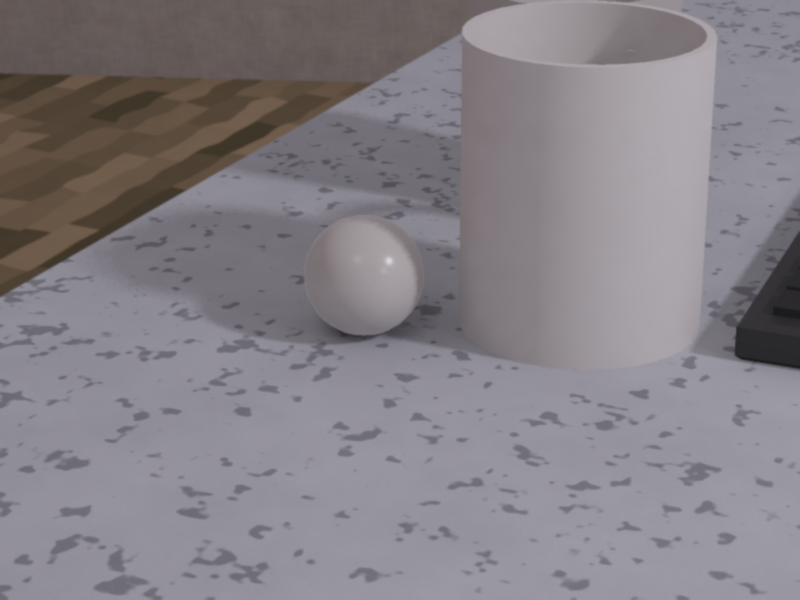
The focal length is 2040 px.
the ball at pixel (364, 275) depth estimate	65.6 centimetres.
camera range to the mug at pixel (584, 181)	63.0 centimetres.
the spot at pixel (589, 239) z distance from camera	63.7 centimetres.
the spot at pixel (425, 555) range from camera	54.5 centimetres.
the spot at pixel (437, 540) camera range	55.3 centimetres.
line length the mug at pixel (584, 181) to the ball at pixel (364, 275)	7.9 centimetres.
